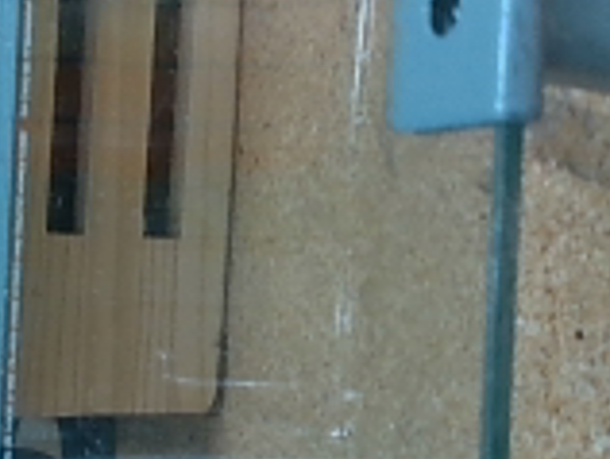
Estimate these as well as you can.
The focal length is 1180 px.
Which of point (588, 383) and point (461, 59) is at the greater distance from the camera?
That would be point (588, 383).
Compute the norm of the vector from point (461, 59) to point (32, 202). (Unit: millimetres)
147 millimeters
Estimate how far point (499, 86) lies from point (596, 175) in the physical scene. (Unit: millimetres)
About 78 millimeters, straight-line.
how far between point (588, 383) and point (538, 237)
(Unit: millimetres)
Roughly 27 millimeters in a straight line.
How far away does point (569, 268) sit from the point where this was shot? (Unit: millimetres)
About 199 millimeters.
